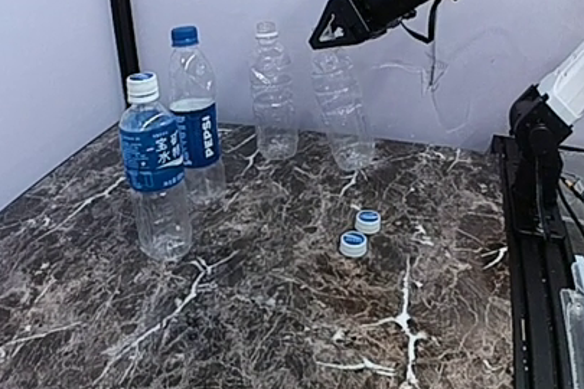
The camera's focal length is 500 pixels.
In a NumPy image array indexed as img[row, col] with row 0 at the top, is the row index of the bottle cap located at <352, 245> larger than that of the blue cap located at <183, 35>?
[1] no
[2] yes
[2]
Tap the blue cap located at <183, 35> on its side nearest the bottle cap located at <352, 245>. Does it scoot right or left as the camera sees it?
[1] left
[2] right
[1]
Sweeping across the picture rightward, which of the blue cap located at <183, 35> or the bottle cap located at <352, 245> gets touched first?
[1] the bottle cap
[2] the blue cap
[2]
